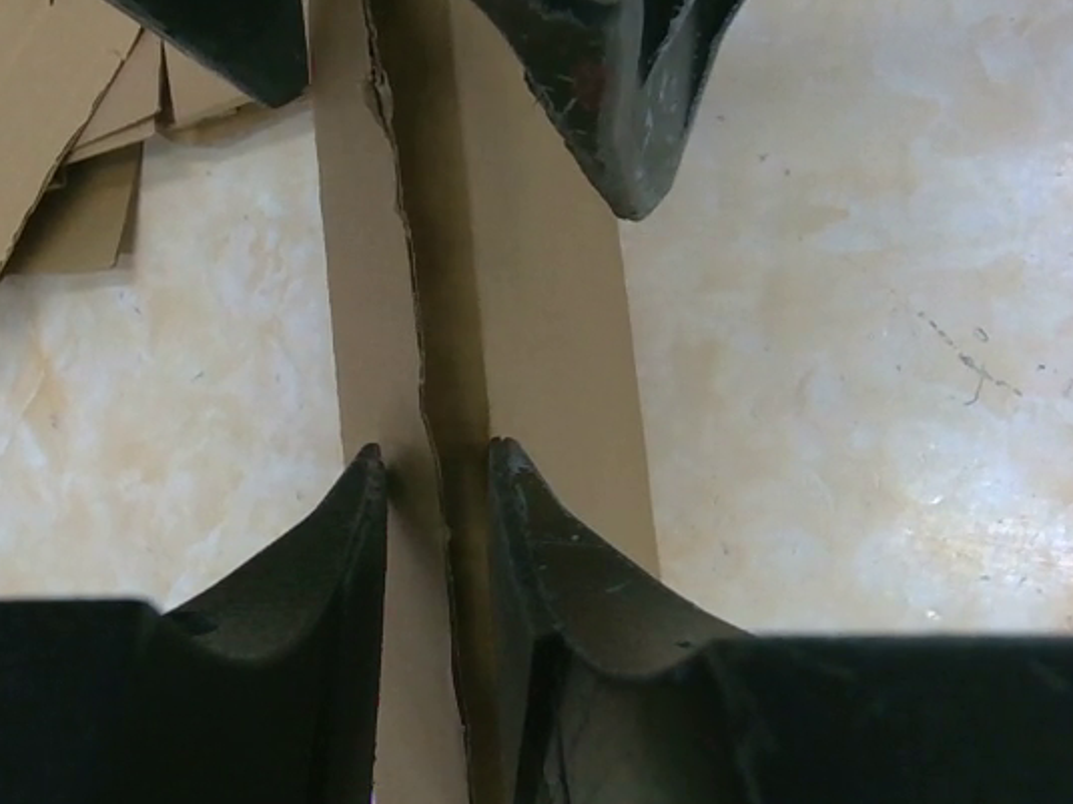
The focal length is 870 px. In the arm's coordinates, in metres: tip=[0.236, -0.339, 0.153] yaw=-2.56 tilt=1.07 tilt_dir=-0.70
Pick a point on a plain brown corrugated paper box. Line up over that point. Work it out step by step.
Plain brown corrugated paper box: at (480, 303)
Going straight down, the gripper lands at: (443, 461)
Error right in the image ≈ 0.009 m
Error up in the image ≈ 0.026 m
Image right, in the arm's axes = (cos(yaw), sin(yaw)) = (cos(-2.56), sin(-2.56)) = (-0.836, -0.549)
Image up, in the arm's axes = (-sin(yaw), cos(yaw)) = (0.549, -0.836)
Move = error right × image right + error up × image up = 0.009 × (-0.836, -0.549) + 0.026 × (0.549, -0.836) = (0.007, -0.027) m
Target = tip + move = (0.236, -0.339) + (0.007, -0.027) = (0.243, -0.366) m
Length of the move = √(0.007² + (-0.027)²) = 0.028 m
Already lined up (within 0.02 m)? 0.028 ≥ 0.02, so no
